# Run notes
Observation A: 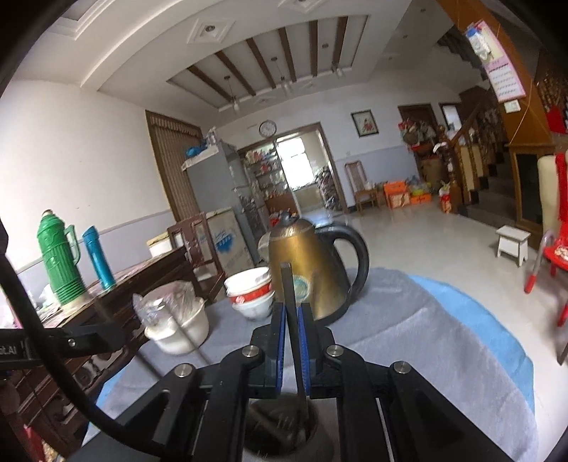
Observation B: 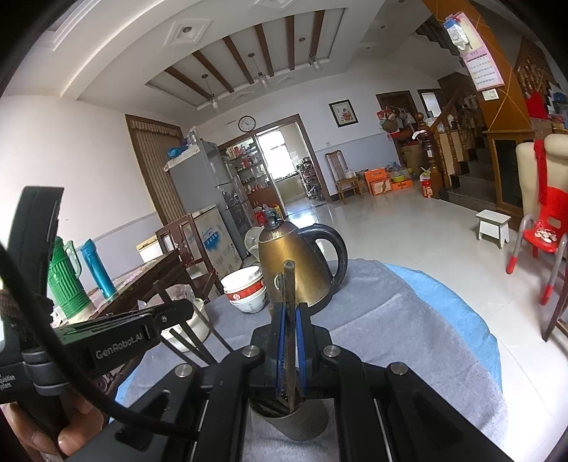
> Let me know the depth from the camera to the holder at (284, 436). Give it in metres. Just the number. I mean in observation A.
0.15
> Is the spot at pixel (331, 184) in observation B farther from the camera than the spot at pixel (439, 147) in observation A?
yes
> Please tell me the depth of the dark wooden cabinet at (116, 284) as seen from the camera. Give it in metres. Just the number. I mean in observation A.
0.57
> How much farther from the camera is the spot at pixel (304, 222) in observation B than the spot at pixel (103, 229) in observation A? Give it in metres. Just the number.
2.44
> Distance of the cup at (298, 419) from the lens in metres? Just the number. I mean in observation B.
0.19
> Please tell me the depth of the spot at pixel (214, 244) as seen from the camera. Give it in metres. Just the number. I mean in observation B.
2.23
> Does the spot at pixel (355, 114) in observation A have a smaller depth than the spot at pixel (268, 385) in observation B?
no
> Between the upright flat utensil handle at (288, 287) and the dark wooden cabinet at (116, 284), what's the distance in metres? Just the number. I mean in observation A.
0.73
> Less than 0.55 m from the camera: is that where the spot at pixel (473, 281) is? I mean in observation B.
no
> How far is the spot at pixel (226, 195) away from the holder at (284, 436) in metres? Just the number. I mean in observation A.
2.91
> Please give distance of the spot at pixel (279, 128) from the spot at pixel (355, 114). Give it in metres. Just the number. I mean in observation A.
1.64
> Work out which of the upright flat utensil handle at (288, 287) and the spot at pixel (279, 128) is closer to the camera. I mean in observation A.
upright flat utensil handle at (288, 287)
